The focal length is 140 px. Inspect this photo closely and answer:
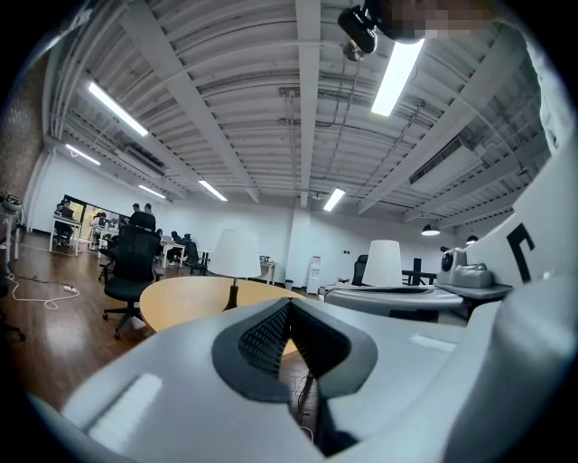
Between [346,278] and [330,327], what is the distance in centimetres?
466.5

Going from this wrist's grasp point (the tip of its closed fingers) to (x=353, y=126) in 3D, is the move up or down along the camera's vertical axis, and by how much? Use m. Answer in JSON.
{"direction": "up", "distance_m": 1.619}

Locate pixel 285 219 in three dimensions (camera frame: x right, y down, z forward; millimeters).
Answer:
(-85, -356, 4544)

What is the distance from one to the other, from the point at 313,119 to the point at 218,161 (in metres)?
2.66

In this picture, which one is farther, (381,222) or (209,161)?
(381,222)

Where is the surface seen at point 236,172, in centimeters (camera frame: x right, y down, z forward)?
(-122.2, -135.1, 293.4)

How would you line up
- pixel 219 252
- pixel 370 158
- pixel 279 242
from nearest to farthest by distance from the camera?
pixel 219 252 → pixel 370 158 → pixel 279 242

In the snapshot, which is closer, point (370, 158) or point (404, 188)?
point (370, 158)

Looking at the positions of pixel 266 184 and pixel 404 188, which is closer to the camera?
pixel 404 188

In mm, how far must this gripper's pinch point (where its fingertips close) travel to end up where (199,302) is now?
673

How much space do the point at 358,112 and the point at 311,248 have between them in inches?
144.52

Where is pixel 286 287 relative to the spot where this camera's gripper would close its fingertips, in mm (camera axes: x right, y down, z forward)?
(-56, 1646, 3739)

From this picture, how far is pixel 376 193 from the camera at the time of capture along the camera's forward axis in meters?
3.11

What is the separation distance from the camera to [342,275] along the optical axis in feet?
13.46

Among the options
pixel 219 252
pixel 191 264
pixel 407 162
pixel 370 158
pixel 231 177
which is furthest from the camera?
pixel 231 177

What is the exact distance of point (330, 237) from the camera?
4.33 m

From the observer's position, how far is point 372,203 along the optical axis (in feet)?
11.13

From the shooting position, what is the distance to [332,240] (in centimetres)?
431.1

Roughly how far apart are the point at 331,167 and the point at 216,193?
3.06m

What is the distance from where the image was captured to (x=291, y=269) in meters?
4.14

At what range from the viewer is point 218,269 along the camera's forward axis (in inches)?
16.82

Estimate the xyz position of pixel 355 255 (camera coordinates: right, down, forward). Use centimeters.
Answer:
(220.1, 84.3, 416.4)

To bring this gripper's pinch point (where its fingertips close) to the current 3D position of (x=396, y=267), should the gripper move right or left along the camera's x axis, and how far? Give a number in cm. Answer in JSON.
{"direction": "right", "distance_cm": 40.1}

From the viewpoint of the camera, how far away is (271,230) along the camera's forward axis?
4500 mm

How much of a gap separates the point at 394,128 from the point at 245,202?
4539 mm

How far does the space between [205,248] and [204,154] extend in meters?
3.19

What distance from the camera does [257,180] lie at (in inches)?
151.55
